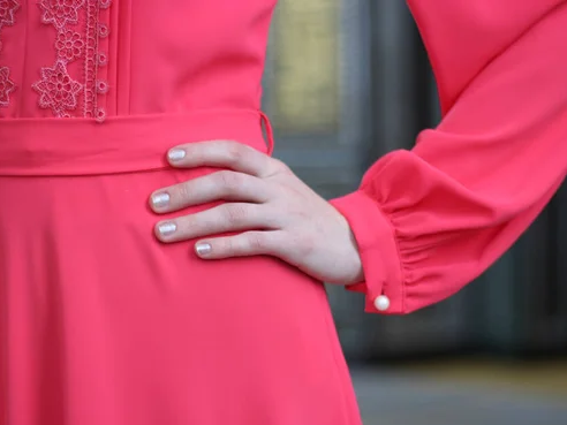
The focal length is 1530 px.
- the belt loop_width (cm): 0.5
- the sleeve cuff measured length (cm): 10.0
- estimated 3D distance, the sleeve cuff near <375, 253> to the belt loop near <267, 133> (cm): 12.7
